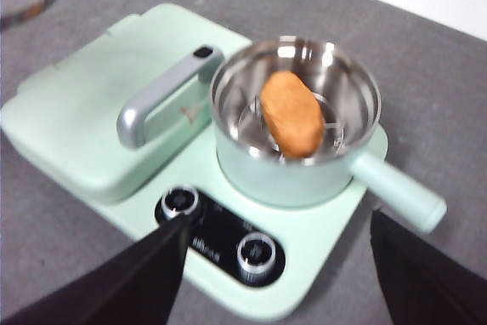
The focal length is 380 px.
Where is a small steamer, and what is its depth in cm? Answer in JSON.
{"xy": [280, 180], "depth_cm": 32.6}
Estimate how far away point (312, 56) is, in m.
0.39
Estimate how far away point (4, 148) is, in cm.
46.0
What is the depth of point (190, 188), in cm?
35.5
